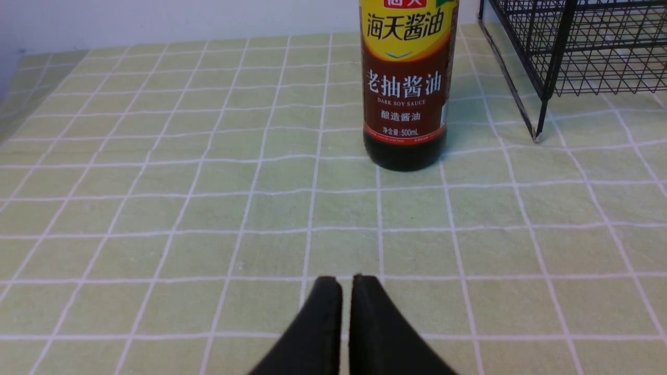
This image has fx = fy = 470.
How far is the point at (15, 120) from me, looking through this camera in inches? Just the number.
17.7

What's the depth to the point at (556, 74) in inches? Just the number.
12.5

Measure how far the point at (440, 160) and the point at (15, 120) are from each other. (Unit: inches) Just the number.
15.7

